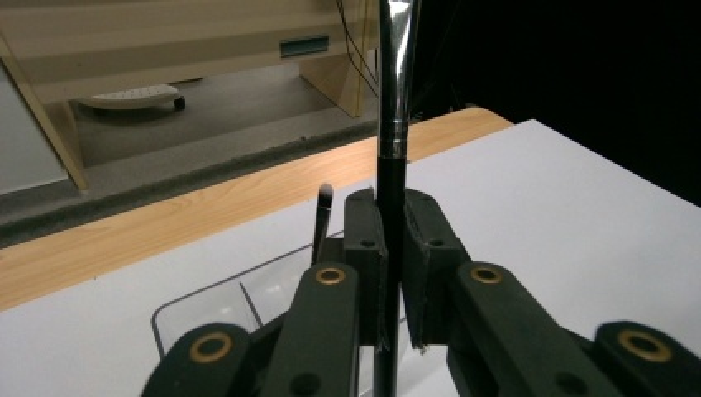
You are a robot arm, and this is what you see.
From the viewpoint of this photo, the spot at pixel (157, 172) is 137 centimeters away.
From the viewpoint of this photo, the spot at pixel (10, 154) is 106 centimeters away.
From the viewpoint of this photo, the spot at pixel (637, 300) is 32 centimeters away.
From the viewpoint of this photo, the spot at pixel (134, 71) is 116 centimeters away.
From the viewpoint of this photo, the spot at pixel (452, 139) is 54 centimeters away.
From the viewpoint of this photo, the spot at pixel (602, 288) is 32 centimeters away.
